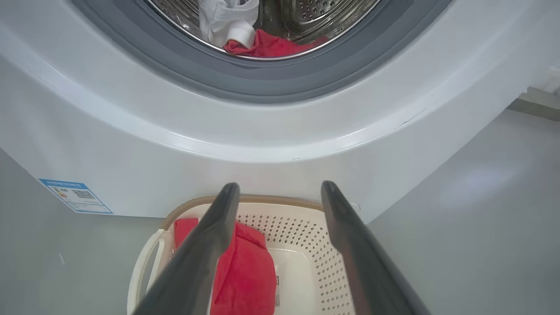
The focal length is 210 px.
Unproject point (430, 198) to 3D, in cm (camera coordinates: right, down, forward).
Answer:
(45.3, 9.2, 63.4)

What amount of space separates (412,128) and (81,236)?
1.878 ft

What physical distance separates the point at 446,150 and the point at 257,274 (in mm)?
335

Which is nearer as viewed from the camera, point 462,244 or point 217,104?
point 217,104

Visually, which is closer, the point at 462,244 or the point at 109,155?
the point at 109,155

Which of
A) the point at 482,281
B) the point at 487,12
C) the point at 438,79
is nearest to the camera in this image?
the point at 487,12

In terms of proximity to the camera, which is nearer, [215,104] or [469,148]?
[215,104]

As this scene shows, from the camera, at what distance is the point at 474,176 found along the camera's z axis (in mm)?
747

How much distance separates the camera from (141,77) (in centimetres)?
20.5

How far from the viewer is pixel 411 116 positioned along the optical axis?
24.5 centimetres

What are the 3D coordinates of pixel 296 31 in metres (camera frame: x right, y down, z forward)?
(0.036, -0.311, 0.480)

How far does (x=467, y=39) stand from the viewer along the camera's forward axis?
190 mm

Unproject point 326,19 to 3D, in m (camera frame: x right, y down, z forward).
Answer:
(0.102, -0.334, 0.469)

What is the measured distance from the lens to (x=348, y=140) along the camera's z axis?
275mm

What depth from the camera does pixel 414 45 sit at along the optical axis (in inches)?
7.72

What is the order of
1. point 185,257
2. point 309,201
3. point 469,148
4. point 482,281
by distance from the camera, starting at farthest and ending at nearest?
point 469,148 > point 482,281 > point 309,201 > point 185,257

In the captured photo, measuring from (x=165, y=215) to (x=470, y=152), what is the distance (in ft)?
3.603

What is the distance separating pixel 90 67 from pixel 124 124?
60mm

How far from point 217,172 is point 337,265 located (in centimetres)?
24.7

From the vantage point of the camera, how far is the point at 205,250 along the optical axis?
70 mm

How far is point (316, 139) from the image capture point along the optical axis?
0.281m

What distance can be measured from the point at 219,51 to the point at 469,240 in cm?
75.0

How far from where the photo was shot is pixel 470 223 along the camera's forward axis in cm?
60.3
